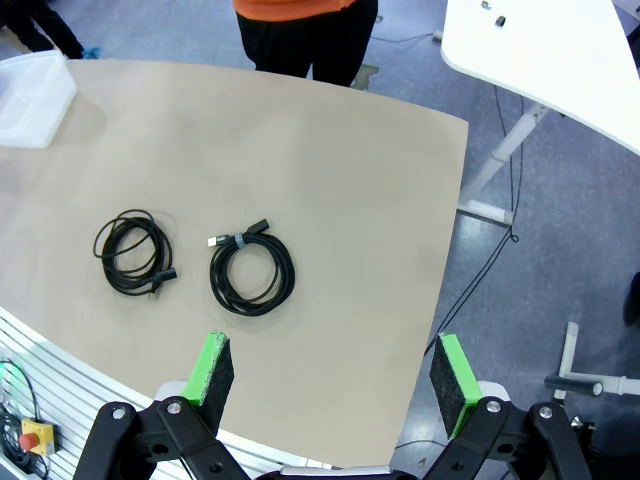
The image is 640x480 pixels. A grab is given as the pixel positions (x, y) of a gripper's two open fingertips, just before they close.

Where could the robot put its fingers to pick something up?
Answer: [[265, 267], [297, 256]]

